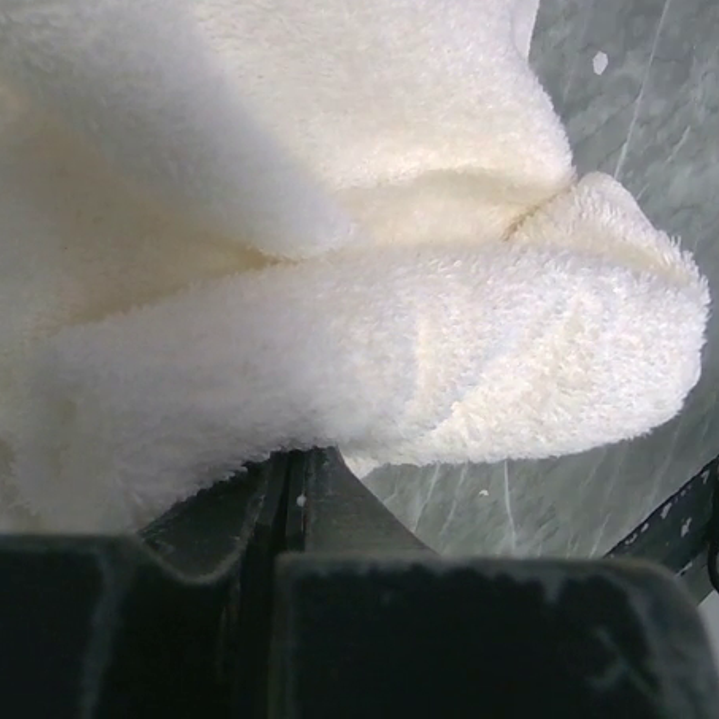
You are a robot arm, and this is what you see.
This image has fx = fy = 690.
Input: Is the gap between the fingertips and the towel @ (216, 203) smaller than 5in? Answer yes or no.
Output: Yes.
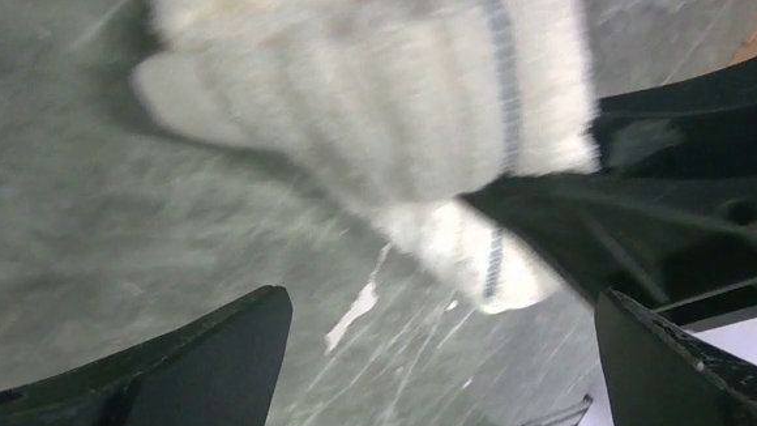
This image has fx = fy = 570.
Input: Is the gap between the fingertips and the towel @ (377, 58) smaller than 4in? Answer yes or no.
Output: Yes.
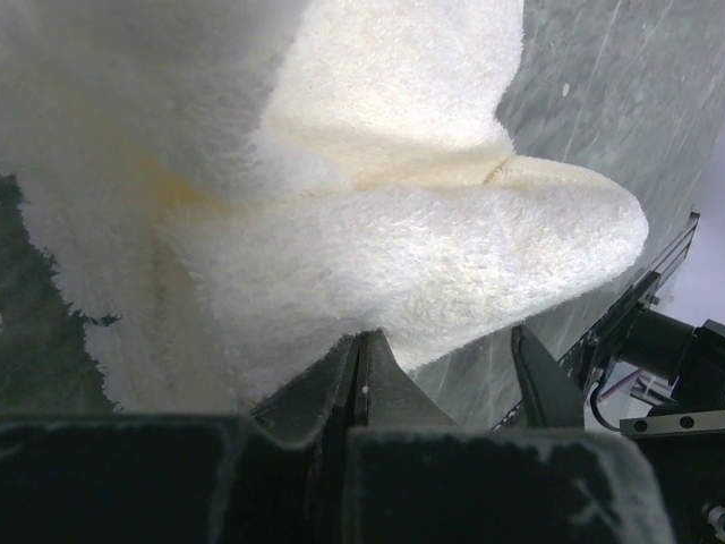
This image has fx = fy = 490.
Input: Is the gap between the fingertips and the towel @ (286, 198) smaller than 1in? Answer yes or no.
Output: No.
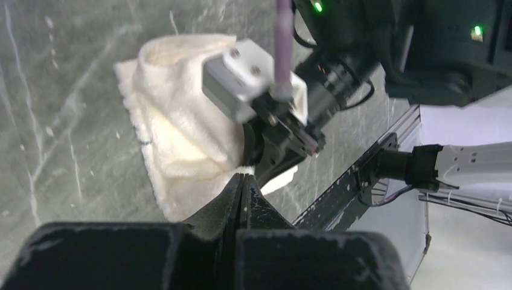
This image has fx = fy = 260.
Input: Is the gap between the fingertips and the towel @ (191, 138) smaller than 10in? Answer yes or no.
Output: Yes.
